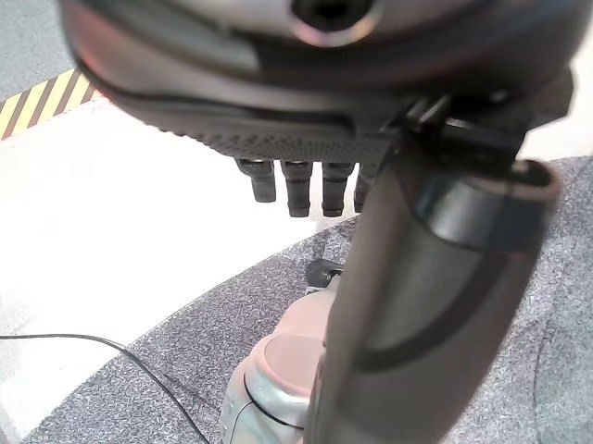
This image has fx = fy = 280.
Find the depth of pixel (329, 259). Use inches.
Its depth is about 20.7 in.
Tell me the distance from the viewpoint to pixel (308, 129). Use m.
Its depth is about 0.068 m.
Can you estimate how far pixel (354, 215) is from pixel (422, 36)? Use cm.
Close to 48.7 cm.
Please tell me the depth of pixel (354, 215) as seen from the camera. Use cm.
I'd say 52.9 cm.
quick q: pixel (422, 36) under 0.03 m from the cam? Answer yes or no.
no
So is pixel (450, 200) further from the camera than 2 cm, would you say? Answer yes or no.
yes
